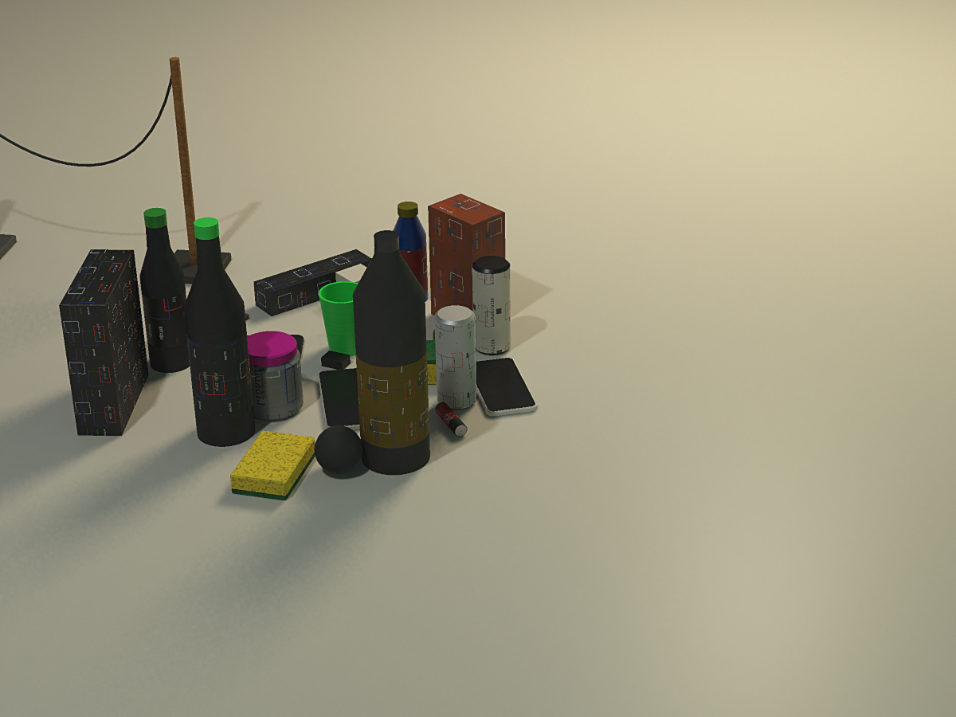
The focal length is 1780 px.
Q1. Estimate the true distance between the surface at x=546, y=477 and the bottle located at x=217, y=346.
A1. Looks like 0.44 m.

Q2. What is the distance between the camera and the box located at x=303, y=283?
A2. 2.63 m from the camera.

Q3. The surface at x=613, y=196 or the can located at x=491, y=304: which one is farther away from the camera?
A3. The surface at x=613, y=196 is more distant.

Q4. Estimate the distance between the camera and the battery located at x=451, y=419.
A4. Estimated at 2.32 m.

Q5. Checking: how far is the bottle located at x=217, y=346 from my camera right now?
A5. About 2.23 m.

